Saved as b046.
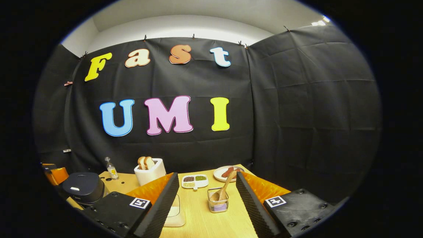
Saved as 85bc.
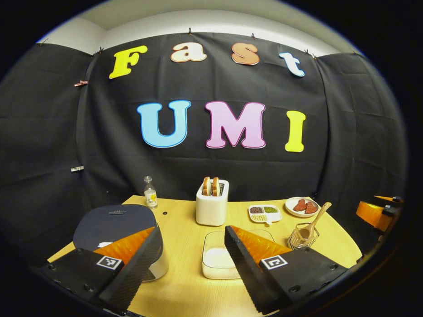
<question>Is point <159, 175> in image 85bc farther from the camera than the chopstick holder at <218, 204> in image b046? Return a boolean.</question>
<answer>true</answer>
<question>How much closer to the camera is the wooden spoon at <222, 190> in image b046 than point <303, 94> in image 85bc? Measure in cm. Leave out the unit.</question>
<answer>42.7</answer>
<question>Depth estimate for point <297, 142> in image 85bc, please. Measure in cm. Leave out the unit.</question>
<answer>85.3</answer>
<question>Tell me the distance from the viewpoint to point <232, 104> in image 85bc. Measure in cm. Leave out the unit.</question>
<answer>79.9</answer>
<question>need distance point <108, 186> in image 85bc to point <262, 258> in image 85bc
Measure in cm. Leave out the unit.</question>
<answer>107.1</answer>
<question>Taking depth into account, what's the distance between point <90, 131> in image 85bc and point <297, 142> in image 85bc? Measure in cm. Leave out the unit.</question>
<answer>145.8</answer>
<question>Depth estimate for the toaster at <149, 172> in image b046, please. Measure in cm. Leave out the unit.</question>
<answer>48.0</answer>
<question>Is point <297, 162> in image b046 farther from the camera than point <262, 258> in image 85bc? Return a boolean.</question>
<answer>true</answer>
